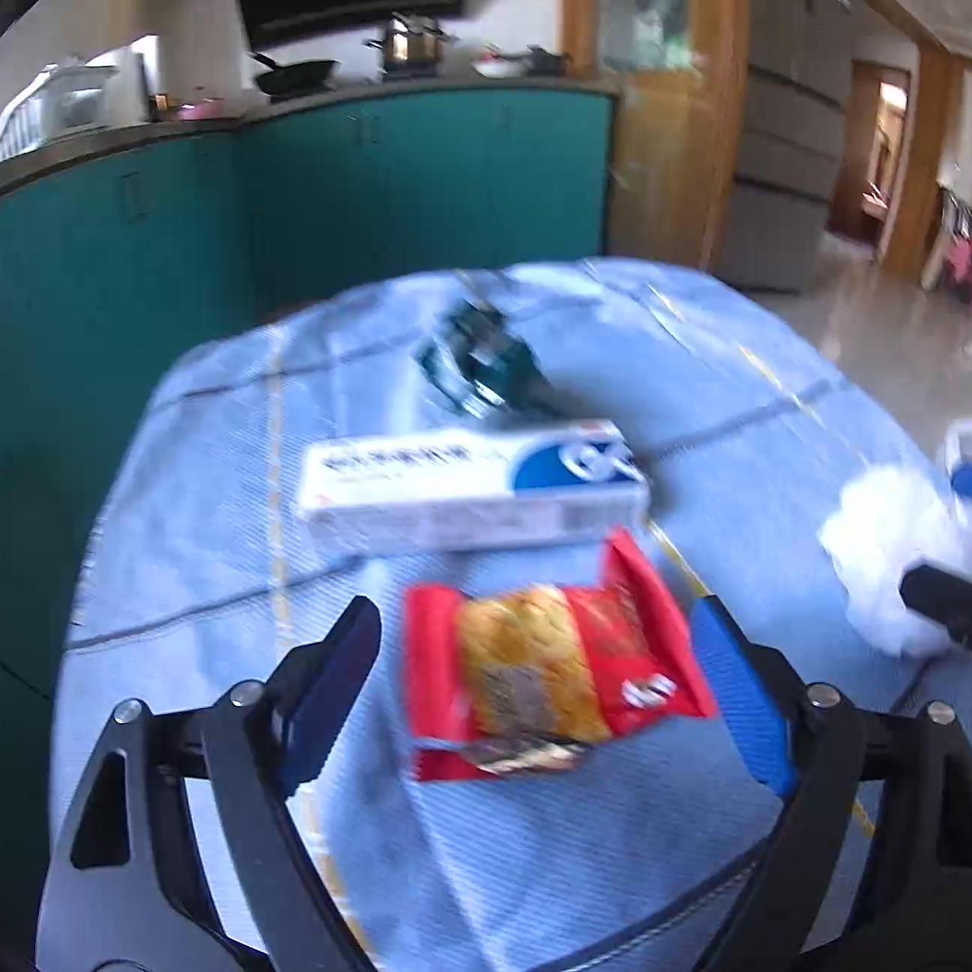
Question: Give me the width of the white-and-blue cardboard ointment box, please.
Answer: 4.9 centimeters

